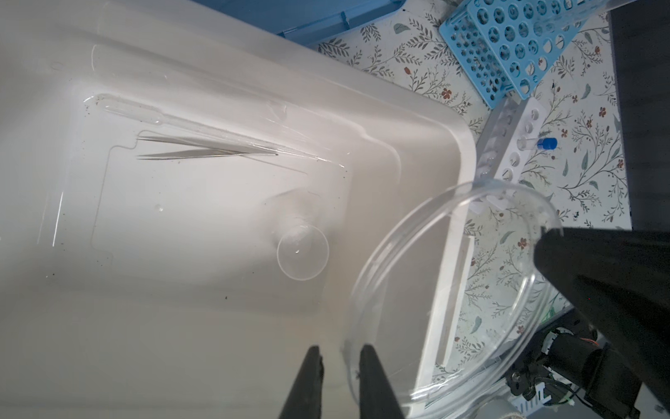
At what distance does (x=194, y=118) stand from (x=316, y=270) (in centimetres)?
20.7

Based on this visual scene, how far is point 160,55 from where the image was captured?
17.2cm

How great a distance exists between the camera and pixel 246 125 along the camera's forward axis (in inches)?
11.98

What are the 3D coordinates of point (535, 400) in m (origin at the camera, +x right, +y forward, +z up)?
(0.337, 0.470, -0.298)

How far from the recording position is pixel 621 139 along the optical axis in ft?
1.571

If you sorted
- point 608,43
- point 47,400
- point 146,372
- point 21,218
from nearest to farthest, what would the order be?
point 47,400
point 146,372
point 21,218
point 608,43

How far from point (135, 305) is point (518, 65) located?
1.626 feet

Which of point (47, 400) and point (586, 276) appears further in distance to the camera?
point (47, 400)

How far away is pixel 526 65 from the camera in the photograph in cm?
33.9

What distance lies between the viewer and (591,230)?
9.7 centimetres

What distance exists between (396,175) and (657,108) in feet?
1.914

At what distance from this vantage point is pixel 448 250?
18.7 centimetres

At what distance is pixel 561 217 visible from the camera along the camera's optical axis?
1.480 ft

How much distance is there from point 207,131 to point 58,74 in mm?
122

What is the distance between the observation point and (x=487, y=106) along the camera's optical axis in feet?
1.283

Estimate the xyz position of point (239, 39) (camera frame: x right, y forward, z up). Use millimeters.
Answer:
(-47, 139, 80)

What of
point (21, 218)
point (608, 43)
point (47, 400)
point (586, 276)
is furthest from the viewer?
point (608, 43)

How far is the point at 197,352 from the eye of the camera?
0.251 m

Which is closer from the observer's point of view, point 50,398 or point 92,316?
point 50,398

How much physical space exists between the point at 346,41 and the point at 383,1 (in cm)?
6.7

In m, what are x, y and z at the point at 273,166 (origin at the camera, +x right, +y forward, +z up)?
(-0.069, 0.316, 0.046)

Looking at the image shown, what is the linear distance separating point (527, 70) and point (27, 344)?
0.545 meters
